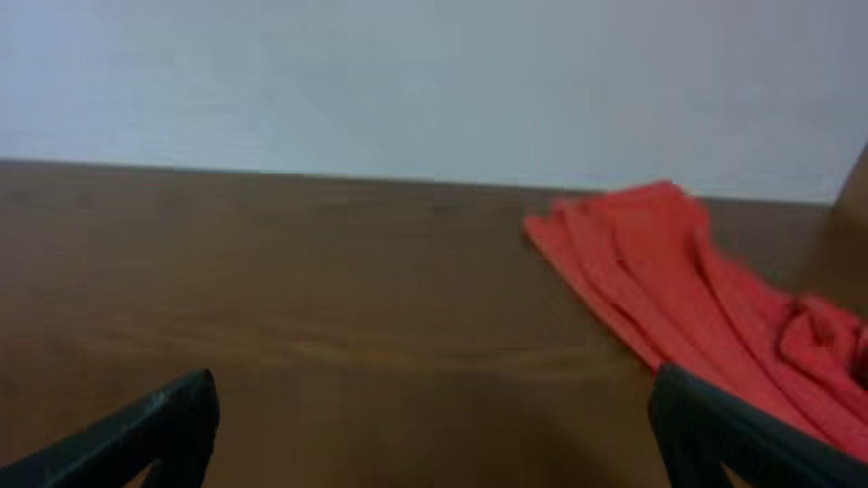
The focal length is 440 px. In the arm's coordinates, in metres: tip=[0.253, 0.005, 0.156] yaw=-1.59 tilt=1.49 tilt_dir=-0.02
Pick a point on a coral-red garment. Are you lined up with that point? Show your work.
Coral-red garment: at (769, 343)
Going straight down, the gripper lands: below the picture
Gap right in the picture ≈ 0.266 m
Gap up in the picture ≈ 0.197 m
Picture right, in the arm's axes = (cos(yaw), sin(yaw)) = (cos(-1.59), sin(-1.59)) = (-0.019, -1.000)
Picture up, in the arm's axes = (-sin(yaw), cos(yaw)) = (1.000, -0.019)
Move = gap right × picture right + gap up × picture up = 0.266 × (-0.019, -1.000) + 0.197 × (1.000, -0.019) = (0.192, -0.270) m
Goal = tip + move = (0.253, 0.005) + (0.192, -0.270) = (0.445, -0.265) m
Distance to move = √(0.192² + (-0.270)²) = 0.331 m
Lined up (within 0.02 m)? 0.331 ≥ 0.02, so no
